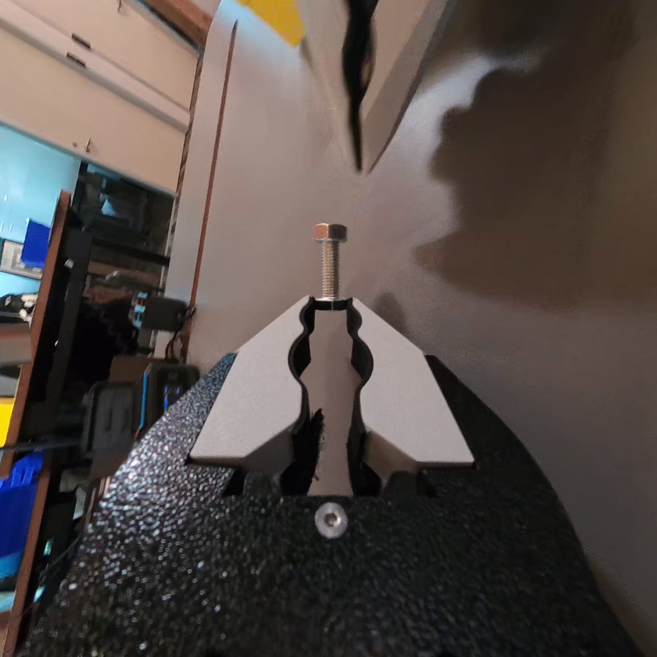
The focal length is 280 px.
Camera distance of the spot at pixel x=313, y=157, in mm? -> The spot at pixel x=313, y=157 appears at a camera distance of 216 mm.
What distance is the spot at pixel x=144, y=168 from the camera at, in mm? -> Seen from the camera, the spot at pixel x=144, y=168 lies at a depth of 3375 mm.
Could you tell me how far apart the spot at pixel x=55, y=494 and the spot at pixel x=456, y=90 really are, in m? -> From the spot at pixel x=55, y=494 to the spot at pixel x=456, y=90 it is 1.918 m.
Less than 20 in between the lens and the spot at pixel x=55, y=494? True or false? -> False
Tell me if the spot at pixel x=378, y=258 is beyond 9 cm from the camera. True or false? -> True
